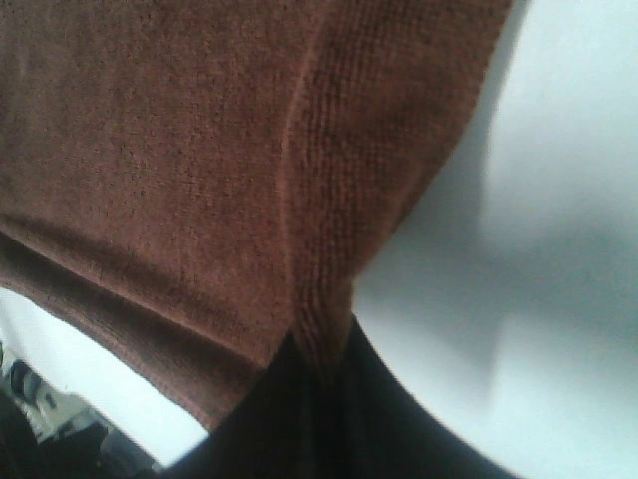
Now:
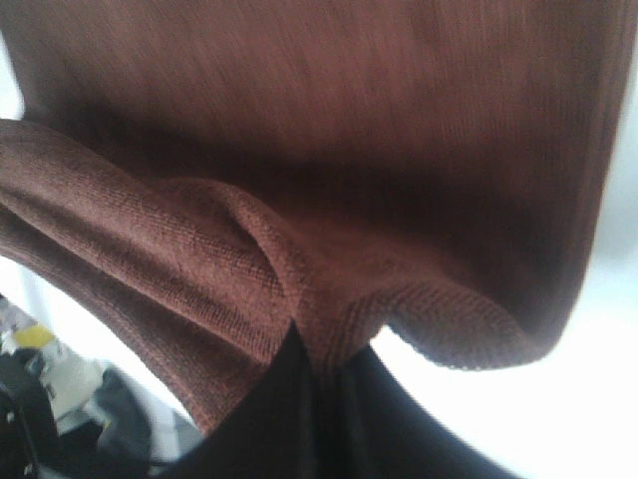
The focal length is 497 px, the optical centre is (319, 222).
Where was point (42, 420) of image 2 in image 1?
[26, 451]
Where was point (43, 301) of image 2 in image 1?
[14, 336]
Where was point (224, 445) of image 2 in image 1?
on the gripper
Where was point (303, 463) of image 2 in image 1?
on the gripper
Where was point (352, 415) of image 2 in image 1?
on the gripper
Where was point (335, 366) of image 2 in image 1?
on the gripper
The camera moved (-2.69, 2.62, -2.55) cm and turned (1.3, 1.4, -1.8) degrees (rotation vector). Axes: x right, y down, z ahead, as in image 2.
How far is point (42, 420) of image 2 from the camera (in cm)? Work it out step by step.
Same point in image 1: (26, 451)
Lens distortion: small
With the camera's turn undone = (26, 451) rotated by (-1.3, -1.4, 1.8) degrees = (-1, 459)
Shift in x = -1 - 42 = -43 px
Pixels from centre = -1 - 319 = -320 px
Depth = (focal length * move right - pixels from centre * move ahead) / shift = (497 * (-2.69) - (-320) * (-2.55)) / (-43) = (-1336.93 - 816) / (-43) = -2152.93 / (-43) = 50.1 cm
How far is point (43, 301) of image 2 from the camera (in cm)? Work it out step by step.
Same point in image 1: (14, 336)
Lens distortion: small
With the camera's turn undone = (14, 336) rotated by (-1.3, -1.4, 1.8) degrees = (-8, 340)
Shift in x = -8 - 43 = -51 px
Pixels from centre = -8 - 319 = -327 px
Depth = (focal length * move right - pixels from centre * move ahead) / shift = (497 * (-2.69) - (-327) * (-2.55)) / (-51) = (-1336.93 - 833.85) / (-51) = -2170.78 / (-51) = 42.6 cm
